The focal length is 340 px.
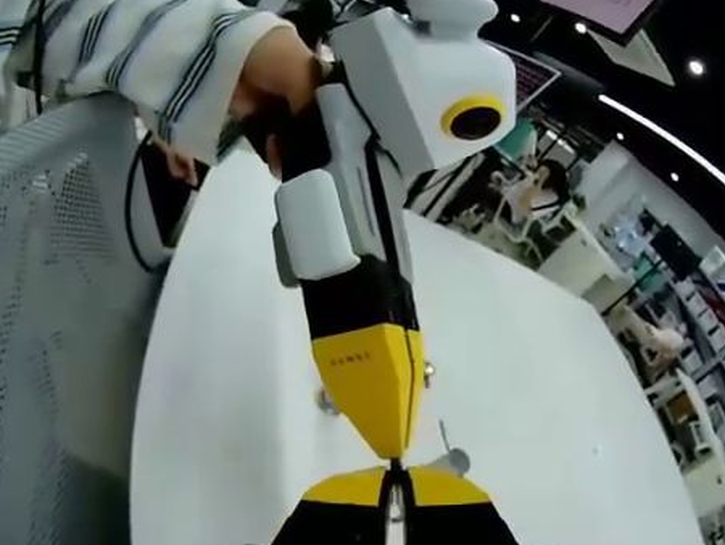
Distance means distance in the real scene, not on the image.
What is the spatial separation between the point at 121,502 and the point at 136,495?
0.073 ft

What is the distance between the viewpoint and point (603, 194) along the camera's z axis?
14.813 ft

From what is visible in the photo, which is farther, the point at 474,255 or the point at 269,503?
the point at 474,255

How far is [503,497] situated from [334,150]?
33.0 centimetres

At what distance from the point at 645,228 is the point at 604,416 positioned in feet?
16.38

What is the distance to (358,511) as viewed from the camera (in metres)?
0.07

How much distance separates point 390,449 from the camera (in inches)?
3.83

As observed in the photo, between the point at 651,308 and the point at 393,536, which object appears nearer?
the point at 393,536

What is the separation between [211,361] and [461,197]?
7.750ft

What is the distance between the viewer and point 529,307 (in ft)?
2.05

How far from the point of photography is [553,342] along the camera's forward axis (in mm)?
575

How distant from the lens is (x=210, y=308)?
267 millimetres

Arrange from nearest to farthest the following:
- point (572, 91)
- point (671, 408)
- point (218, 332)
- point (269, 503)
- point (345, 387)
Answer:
point (345, 387)
point (269, 503)
point (218, 332)
point (572, 91)
point (671, 408)

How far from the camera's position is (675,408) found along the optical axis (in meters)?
2.80

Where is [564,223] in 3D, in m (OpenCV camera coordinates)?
(2.234, -0.619, 3.330)

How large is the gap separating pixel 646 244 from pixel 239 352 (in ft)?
16.43

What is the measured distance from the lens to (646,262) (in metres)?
3.26

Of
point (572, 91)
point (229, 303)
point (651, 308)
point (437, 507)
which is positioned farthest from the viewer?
point (651, 308)

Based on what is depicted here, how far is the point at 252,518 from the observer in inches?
6.40

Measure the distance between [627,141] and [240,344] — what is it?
6.45 metres

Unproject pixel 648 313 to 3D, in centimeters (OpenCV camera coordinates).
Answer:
(433.0, 46.1, 383.4)

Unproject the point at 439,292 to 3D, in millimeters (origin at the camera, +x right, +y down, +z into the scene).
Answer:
(108, 28, 475)

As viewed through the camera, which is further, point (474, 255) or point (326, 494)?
point (474, 255)
